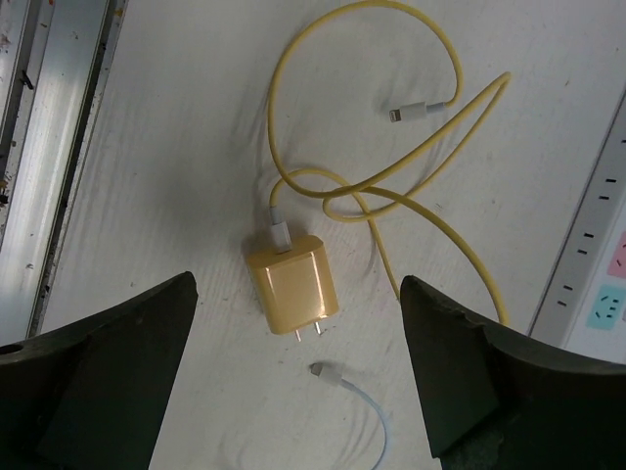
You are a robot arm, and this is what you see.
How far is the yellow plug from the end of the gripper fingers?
2.3 in
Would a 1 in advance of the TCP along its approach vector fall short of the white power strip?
Yes
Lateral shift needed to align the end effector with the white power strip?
8.1 in right
